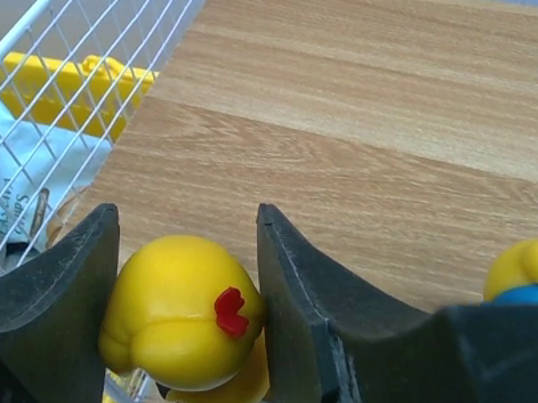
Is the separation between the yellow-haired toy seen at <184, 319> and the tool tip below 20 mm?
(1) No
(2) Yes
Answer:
(1) No
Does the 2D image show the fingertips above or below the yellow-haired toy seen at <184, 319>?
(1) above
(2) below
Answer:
(1) above
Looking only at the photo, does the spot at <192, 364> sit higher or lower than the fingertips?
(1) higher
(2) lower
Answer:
(2) lower
